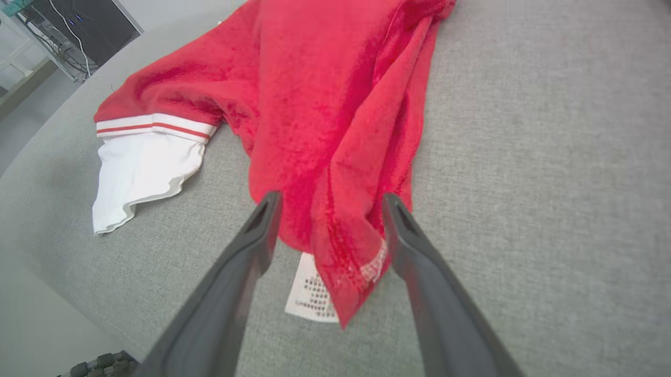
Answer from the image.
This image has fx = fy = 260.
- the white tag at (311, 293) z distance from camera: 14 cm
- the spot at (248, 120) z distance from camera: 19 cm
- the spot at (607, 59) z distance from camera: 15 cm
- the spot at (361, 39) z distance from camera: 17 cm
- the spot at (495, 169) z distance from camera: 14 cm
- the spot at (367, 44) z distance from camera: 17 cm
